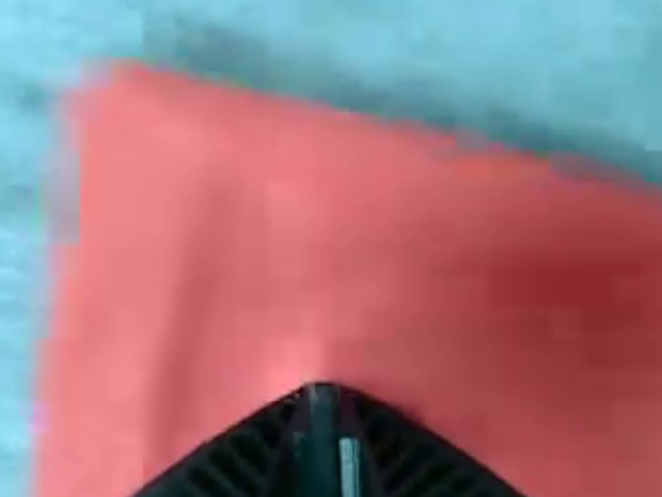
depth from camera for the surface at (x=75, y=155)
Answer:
It's about 121 millimeters away.
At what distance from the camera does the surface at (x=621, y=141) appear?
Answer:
The depth is 116 millimeters.
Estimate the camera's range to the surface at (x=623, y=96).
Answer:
The camera is 113 millimeters from the surface at (x=623, y=96).
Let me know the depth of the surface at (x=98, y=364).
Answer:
Roughly 134 millimeters.
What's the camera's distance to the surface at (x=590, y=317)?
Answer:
129 millimeters from the camera.
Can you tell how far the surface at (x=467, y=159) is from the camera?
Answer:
I'd say 119 millimeters.
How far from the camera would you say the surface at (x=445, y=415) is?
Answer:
Depth: 139 millimeters.
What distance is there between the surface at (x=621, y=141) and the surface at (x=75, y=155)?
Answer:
They're about 72 millimeters apart.
